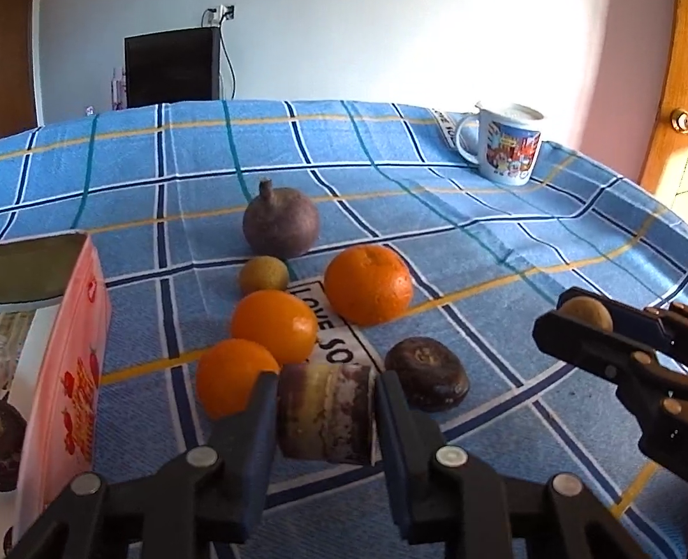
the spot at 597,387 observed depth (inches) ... 7.1
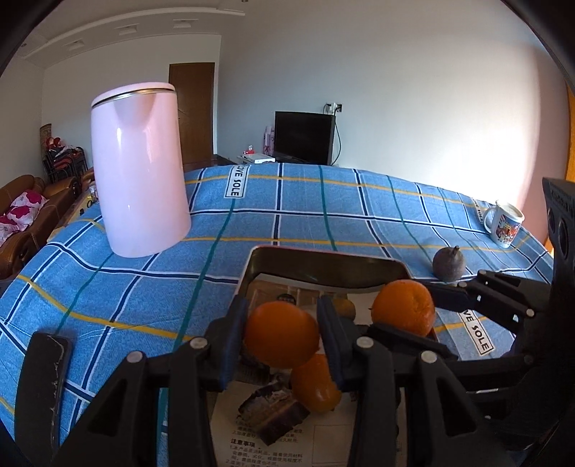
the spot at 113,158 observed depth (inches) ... 7.0
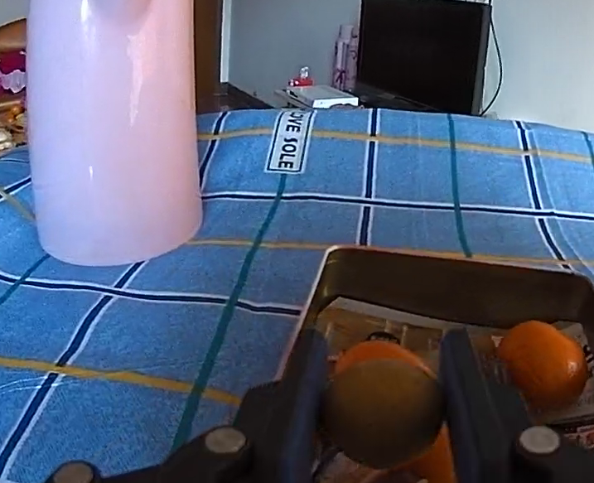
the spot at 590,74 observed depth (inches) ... 52.2
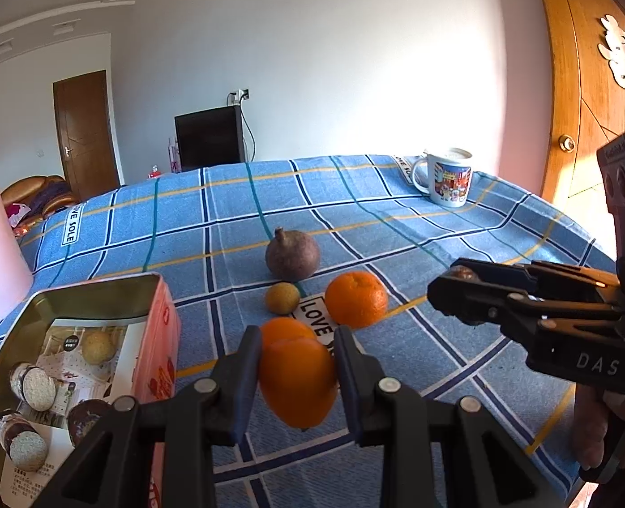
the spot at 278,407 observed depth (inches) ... 3.9
